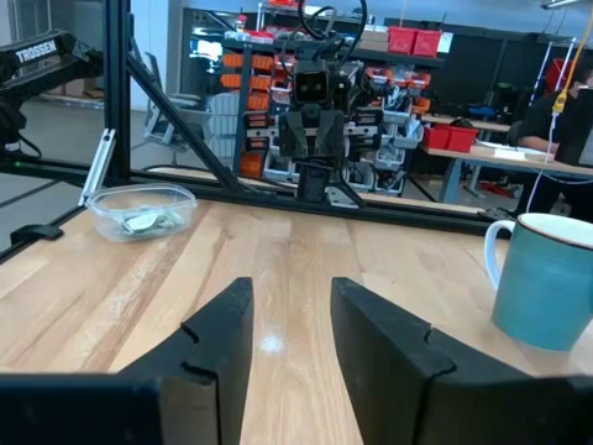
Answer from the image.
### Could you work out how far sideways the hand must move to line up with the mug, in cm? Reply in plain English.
Lining my fingers up with the mug takes a sideways move of 27.8cm right.

